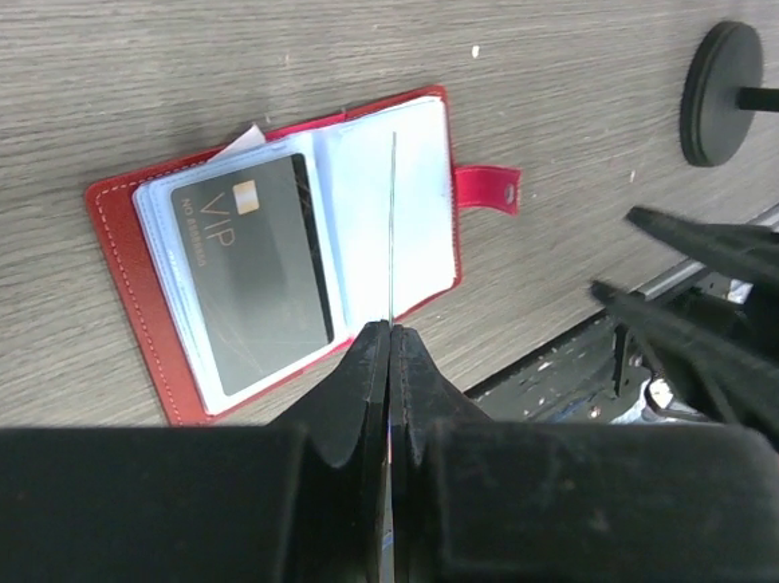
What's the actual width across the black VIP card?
2.0 inches.
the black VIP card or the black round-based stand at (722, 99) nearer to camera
The black VIP card.
